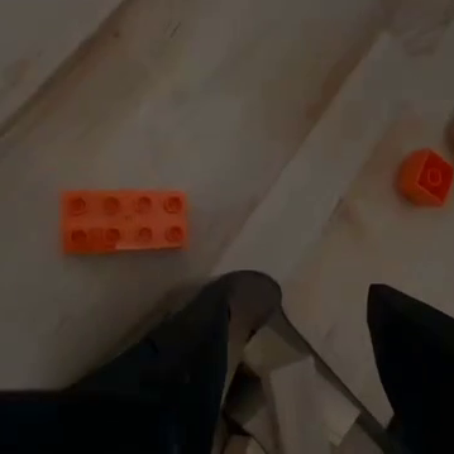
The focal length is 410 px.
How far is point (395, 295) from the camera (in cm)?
9.4
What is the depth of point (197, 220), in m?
0.25
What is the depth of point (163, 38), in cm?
24.7
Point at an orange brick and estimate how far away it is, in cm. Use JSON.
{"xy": [115, 220], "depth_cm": 21.4}
